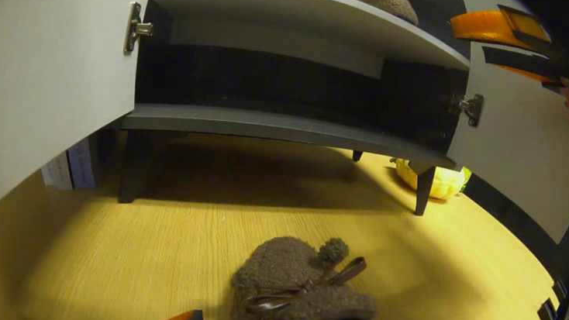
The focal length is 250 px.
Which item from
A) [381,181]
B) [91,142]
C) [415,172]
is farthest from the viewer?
[381,181]

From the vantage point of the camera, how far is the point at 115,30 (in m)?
0.134

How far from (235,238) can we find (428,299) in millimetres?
244

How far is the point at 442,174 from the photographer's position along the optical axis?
48.0 centimetres

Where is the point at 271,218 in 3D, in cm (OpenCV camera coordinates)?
(-1.5, 8.2, 29.7)

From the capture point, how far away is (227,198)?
0.318 m

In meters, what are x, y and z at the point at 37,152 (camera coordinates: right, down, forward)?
(-0.115, -0.011, 0.074)

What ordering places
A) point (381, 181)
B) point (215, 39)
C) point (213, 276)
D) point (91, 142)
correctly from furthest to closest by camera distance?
point (381, 181)
point (215, 39)
point (91, 142)
point (213, 276)

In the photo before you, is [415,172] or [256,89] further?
[256,89]

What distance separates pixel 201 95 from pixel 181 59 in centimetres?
13.1

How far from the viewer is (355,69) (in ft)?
1.765

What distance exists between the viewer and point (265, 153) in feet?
1.681

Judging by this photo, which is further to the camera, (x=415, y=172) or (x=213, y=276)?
(x=415, y=172)

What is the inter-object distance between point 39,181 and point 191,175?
258 millimetres

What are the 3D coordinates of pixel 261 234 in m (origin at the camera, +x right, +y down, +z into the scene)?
(-0.024, 0.094, 0.264)

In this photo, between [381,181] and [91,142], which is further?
[381,181]

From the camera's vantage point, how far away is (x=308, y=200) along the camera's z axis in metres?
0.363

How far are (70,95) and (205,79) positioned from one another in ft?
1.271

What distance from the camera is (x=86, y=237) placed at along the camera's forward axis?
0.182 metres

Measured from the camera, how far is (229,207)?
29.9 centimetres

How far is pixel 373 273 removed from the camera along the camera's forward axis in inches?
9.34

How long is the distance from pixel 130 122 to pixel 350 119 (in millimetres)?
360

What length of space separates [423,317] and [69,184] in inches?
18.92
